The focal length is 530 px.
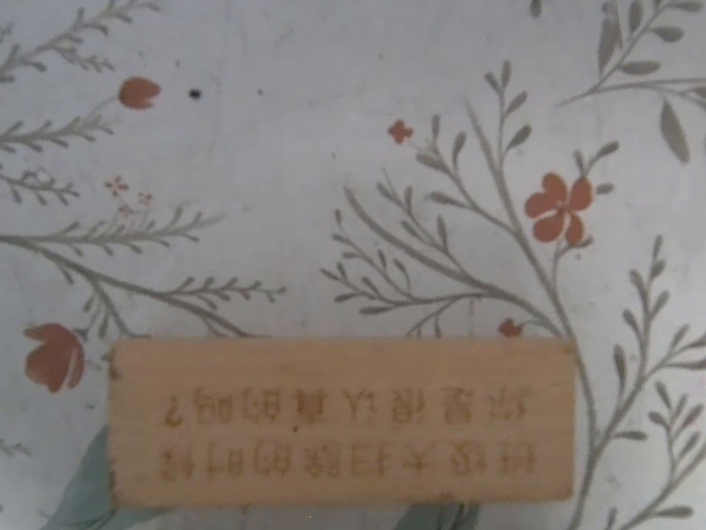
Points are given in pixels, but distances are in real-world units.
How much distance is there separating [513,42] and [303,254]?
0.05 m

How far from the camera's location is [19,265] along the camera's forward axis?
9.6 cm

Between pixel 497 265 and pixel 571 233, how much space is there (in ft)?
0.05

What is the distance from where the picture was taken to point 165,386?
0.268 ft

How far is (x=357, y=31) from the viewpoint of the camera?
0.10 meters

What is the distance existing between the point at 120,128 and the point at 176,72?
0.046 feet

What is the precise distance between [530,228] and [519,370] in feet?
0.09

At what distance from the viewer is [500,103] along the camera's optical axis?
103 mm

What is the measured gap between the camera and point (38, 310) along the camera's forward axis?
0.10 meters

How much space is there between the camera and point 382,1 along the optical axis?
103 mm

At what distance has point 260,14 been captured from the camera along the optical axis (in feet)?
0.33

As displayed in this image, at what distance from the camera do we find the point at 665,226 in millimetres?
103

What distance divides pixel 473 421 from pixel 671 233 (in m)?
0.05

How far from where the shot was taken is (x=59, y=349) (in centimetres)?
9.5

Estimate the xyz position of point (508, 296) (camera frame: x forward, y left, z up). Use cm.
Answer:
(10.0, -2.9, -0.6)

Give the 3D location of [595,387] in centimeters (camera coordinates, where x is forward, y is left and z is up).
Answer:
(10.0, -4.6, -2.2)

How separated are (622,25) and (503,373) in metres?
0.07

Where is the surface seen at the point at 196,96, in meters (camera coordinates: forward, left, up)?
(0.100, 0.029, 0.028)
